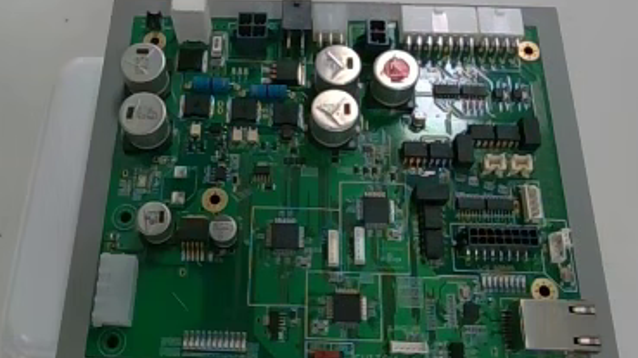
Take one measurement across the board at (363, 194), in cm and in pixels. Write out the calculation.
Actual span ~ 17.1 cm
Opposite edges: (109, 184), (565, 202)
Span in the image = sqrt((565 - 109)**2 + (202 - 184)**2) = 456 px
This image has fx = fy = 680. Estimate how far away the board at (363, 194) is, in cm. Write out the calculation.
Distance = focal length * actual span / span in the image = 680 * 17.1 / 456 = 25.5 cm
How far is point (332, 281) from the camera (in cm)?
24.3
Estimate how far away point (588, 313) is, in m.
0.226
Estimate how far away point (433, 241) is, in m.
0.246
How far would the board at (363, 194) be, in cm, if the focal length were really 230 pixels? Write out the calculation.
Distance = focal length * actual span / span in the image = 230 * 17.1 / 456 = 8.6 cm
